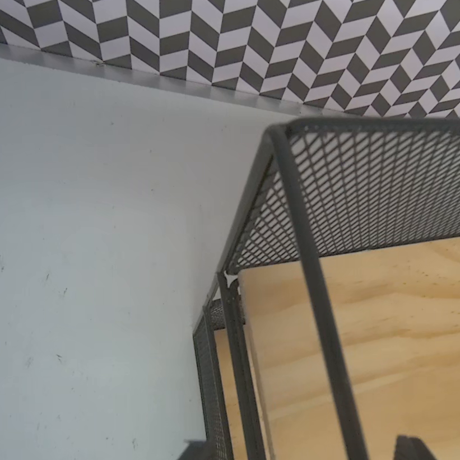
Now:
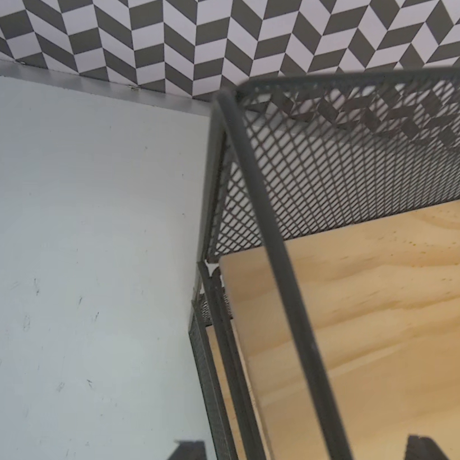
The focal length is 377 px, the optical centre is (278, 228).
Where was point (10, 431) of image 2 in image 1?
out of view
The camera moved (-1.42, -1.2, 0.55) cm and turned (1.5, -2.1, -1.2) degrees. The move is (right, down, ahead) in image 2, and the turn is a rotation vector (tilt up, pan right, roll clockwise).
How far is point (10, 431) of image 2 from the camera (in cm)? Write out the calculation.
In image 1: out of view, so can't triangulate
Depth ~ 24.1 cm
